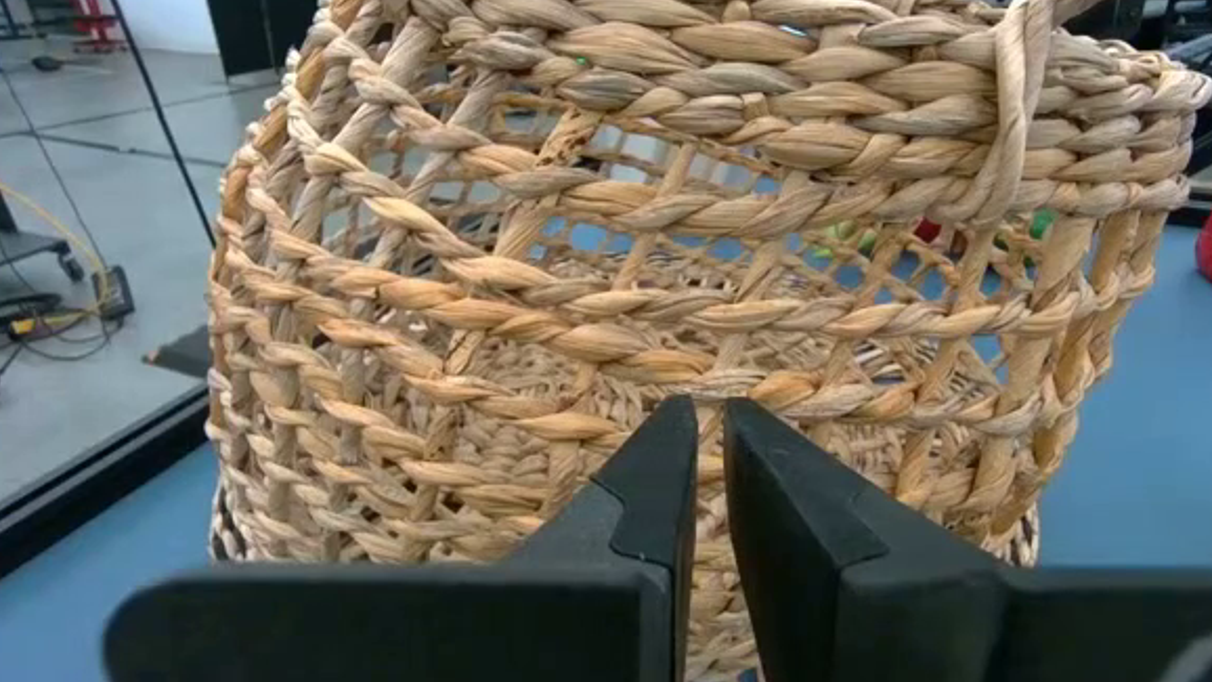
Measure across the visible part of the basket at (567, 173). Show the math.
Actual size ≈ 21.4 cm
Edge pixels: (212, 306), (1129, 306)
Size in pixels = 1129 - 212 = 917 px
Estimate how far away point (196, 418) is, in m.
0.310
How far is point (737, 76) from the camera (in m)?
0.120
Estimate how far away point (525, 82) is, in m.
0.127
